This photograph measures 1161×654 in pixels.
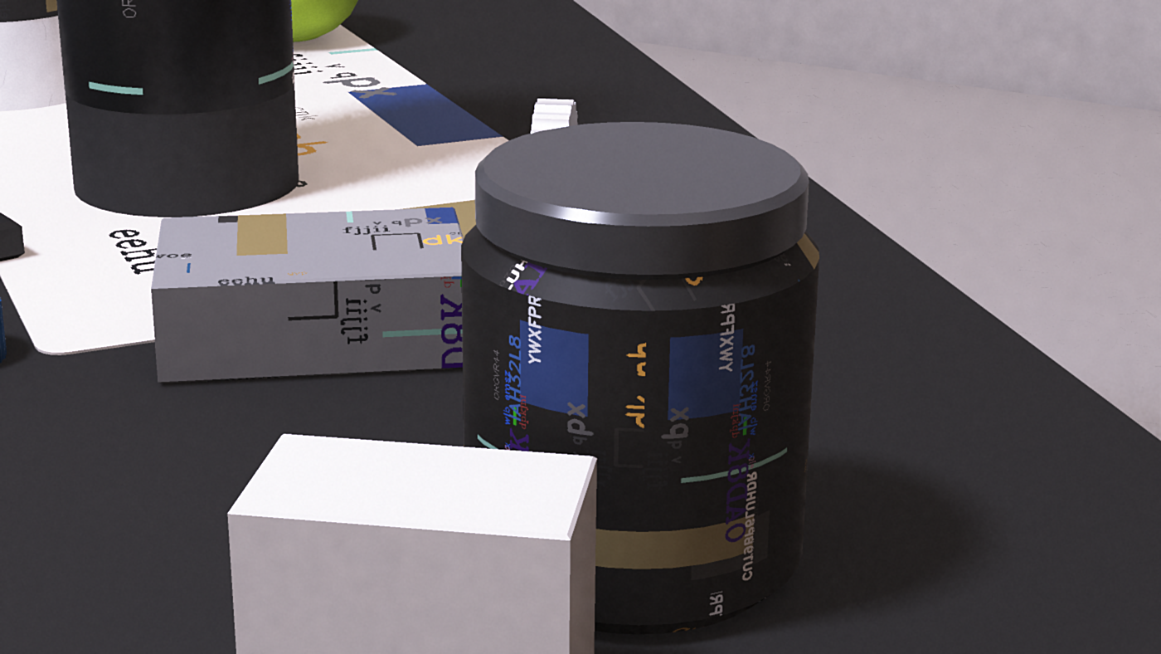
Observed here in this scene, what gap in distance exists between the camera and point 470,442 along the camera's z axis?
46.3 cm

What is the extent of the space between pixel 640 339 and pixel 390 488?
63mm

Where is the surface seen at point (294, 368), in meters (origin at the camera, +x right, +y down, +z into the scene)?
(-0.087, 0.012, 0.594)

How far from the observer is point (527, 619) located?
0.395 m

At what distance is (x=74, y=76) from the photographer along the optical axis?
0.733 metres

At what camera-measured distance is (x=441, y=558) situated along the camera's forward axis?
1.288ft

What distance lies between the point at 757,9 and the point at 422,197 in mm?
3851

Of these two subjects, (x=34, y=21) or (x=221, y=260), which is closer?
(x=221, y=260)

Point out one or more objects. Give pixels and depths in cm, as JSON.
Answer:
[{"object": "jar", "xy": [652, 352], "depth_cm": 42.5}]

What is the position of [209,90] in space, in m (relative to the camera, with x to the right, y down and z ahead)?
(-0.137, -0.087, 0.723)

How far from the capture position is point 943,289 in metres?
0.675

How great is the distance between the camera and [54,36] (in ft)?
2.866

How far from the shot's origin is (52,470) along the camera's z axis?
53.6 cm

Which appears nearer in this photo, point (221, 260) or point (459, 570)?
point (459, 570)

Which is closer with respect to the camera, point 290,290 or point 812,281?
point 812,281

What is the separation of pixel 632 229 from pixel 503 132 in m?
0.442

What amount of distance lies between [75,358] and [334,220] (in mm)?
93

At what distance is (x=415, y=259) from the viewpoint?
602 millimetres
